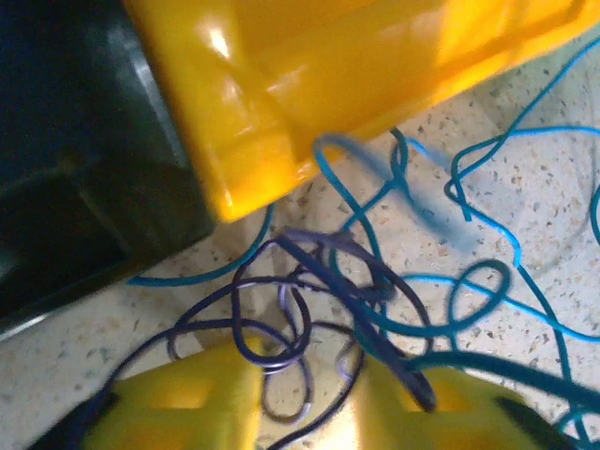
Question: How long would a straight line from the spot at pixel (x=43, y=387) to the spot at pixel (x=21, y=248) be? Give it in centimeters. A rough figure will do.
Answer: 5

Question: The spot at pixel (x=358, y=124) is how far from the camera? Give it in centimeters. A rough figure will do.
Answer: 7

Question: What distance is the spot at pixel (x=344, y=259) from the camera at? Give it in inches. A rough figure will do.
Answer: 4

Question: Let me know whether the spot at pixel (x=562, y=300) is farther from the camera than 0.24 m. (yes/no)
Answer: No

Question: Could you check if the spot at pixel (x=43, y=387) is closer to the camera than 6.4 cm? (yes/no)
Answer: No

